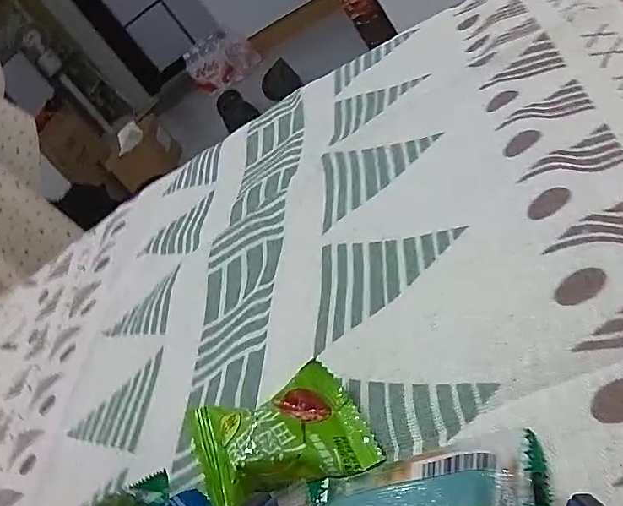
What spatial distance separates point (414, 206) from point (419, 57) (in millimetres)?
167

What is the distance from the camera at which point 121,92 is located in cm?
335.3

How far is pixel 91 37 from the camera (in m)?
3.164

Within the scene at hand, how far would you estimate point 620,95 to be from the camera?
0.823ft

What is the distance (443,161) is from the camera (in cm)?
29.8

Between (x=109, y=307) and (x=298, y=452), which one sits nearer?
(x=298, y=452)

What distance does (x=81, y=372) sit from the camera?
39.1 centimetres

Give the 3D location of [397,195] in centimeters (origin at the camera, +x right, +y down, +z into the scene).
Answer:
(4.1, -2.8, 30.1)

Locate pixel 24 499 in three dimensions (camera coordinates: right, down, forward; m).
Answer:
(-0.174, 0.135, 0.323)

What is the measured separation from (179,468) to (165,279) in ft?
0.565

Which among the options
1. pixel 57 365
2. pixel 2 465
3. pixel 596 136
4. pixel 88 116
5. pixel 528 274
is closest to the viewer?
pixel 528 274

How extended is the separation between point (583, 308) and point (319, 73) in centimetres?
190.3

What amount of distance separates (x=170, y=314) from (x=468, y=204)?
0.631 feet

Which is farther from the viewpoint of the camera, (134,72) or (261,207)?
(134,72)

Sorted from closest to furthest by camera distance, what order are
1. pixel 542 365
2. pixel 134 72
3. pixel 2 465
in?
pixel 542 365 < pixel 2 465 < pixel 134 72

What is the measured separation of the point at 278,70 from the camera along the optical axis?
1.952 m

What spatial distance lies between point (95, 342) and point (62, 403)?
5.0cm

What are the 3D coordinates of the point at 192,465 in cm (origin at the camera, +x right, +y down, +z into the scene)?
(-5.3, 8.8, 25.5)

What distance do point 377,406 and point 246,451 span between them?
48 mm

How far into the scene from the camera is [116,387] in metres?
0.349

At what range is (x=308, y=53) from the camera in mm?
2231

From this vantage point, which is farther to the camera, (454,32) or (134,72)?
(134,72)

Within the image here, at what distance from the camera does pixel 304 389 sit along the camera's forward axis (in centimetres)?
21.8
